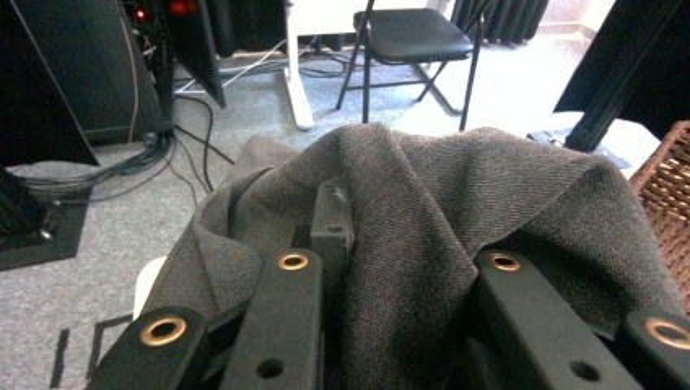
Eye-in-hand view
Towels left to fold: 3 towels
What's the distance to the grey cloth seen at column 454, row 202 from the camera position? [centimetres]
8.5 cm

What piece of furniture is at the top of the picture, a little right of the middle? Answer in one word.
Chair

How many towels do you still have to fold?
I still have 3 towels to fold.

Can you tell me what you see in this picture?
A gray cloth is bunched up between black gripper fingers, with a black folding chair, loose cables on a gray carpet and part of a brown wicker basket around it.

